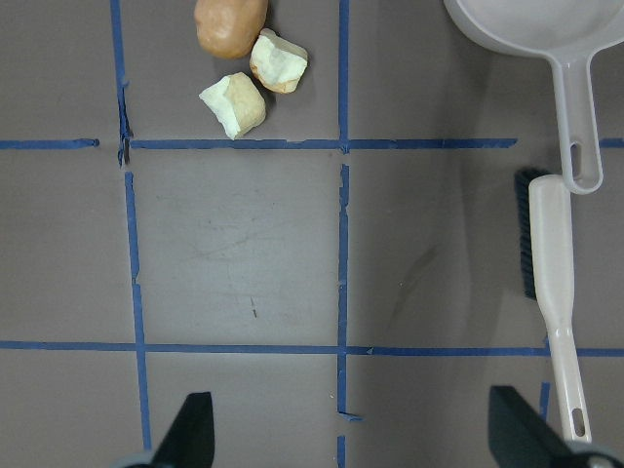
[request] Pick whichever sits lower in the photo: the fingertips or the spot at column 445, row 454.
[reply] the spot at column 445, row 454
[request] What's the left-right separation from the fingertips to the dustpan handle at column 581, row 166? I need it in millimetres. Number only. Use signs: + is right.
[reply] +229
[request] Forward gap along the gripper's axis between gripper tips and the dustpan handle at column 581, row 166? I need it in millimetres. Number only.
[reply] 265
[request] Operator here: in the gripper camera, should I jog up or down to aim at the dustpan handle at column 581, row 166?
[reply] up
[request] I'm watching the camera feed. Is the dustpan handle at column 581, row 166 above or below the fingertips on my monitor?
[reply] above
